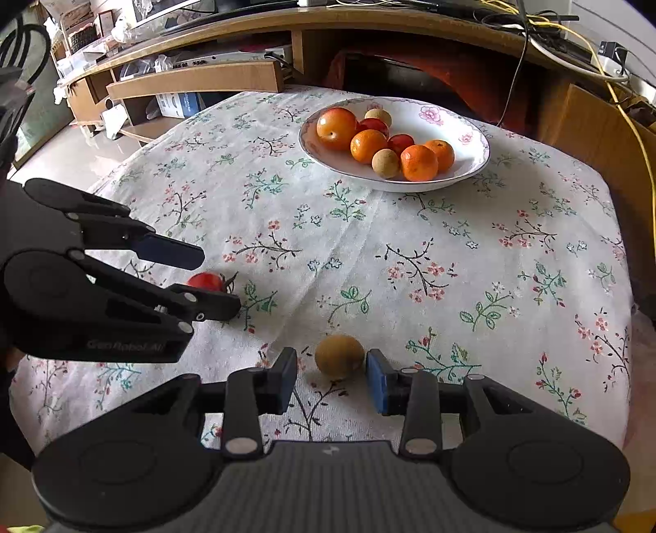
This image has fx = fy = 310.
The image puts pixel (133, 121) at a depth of 75.1 cm.
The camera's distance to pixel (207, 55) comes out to 45.9 cm.
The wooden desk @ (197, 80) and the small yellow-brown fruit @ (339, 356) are 60.1 cm apart.
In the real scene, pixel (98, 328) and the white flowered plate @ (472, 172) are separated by 25.3 cm, point to point.
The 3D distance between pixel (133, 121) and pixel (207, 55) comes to 50.1 cm.
